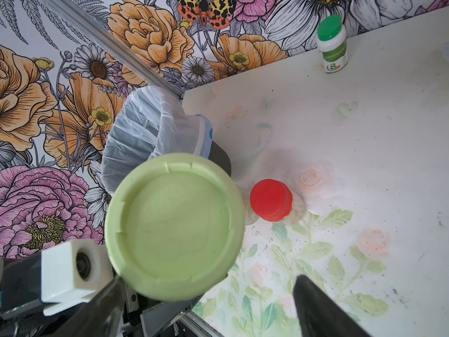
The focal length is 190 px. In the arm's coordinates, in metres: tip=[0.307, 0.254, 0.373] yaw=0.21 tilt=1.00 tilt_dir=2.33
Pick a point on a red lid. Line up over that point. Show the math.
Red lid: at (271, 199)
Spot straight below the gripper: (210, 283)
Error right in the image: about -0.051 m (measured parallel to the ground, though from here the point appears right of the landing spot)
Error up in the image: about 0.090 m
Image right, in the arm's axes = (cos(yaw), sin(yaw)) = (cos(0.21), sin(0.21)) = (0.978, 0.208)
Image up, in the arm's axes = (-sin(yaw), cos(yaw)) = (-0.208, 0.978)
Move = error right * image right + error up * image up = -0.051 * (0.978, 0.208) + 0.090 * (-0.208, 0.978) = (-0.069, 0.077) m
Target = tip + move = (0.307, 0.254) + (-0.069, 0.077) = (0.238, 0.331) m
Length of the move = sqrt((-0.069)^2 + 0.077^2) = 0.103 m
Lined up before moving (within 0.02 m)? 0.103 >= 0.02, so no
